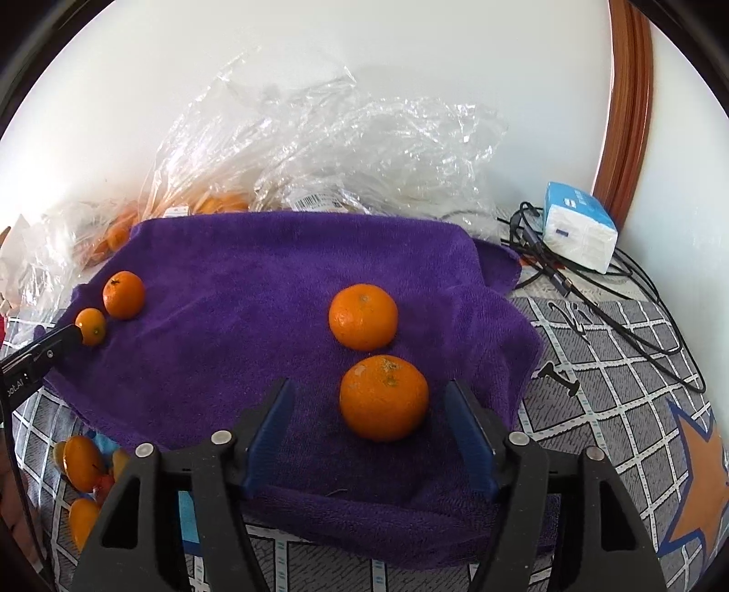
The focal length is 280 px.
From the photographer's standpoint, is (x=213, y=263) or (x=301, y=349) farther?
(x=213, y=263)

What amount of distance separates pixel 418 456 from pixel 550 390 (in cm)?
9.0

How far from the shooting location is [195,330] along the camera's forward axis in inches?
6.61

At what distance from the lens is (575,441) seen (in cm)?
11.1

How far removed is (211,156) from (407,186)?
242 mm

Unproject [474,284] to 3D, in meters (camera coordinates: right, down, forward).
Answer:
(0.061, -0.015, 0.156)

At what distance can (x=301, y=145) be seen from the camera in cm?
26.9

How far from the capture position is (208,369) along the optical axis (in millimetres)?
148

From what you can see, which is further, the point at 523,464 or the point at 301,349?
the point at 301,349

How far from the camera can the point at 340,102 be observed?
9.93 inches

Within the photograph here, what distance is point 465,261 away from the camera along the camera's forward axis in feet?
0.58

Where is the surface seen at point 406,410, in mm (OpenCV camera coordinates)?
(15, 41, 111)

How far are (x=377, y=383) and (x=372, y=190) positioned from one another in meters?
0.20

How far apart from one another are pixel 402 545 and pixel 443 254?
0.620 feet

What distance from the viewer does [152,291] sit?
197 mm

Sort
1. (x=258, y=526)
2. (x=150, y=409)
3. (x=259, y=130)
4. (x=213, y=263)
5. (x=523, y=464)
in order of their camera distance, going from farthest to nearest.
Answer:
(x=259, y=130) > (x=213, y=263) > (x=150, y=409) > (x=258, y=526) > (x=523, y=464)

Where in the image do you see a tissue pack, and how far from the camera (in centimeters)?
[579, 228], 22.8 centimeters

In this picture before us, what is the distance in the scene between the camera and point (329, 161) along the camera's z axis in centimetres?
26.5

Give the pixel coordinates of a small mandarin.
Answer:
(90, 326)
